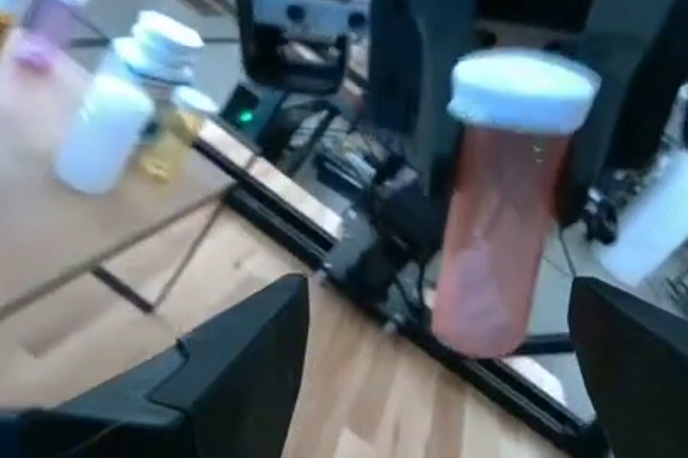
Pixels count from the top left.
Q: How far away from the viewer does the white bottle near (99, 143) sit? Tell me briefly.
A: I'd estimate 11.8 inches.
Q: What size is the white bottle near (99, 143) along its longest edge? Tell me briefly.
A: Around 2.6 inches long.
